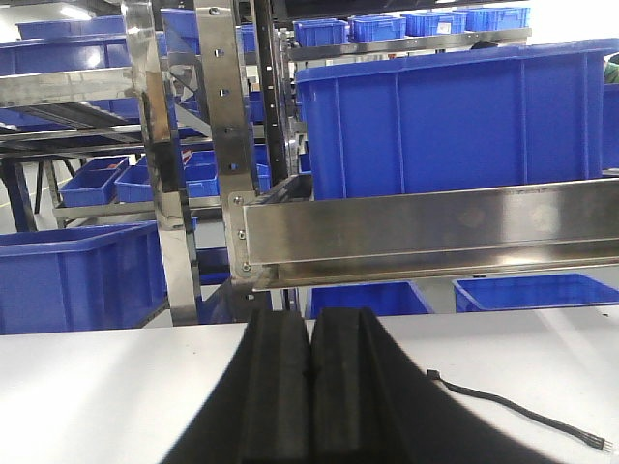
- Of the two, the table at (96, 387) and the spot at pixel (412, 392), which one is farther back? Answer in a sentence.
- The farther one is the table at (96, 387).
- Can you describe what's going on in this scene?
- A dark gripper reaches in from the bottom of the view over a white surface, where a thin black object lies on the right. Behind it stands a shiny metal rack holding many blue plastic bins.
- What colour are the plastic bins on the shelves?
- The bins are blue.
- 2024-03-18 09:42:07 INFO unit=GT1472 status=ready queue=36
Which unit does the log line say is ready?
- GT1472
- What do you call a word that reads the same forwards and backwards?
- A palindrome
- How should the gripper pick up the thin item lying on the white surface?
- Close the jaws gently around its middle and lift slowly, so it isn't pinched hard or dragged.
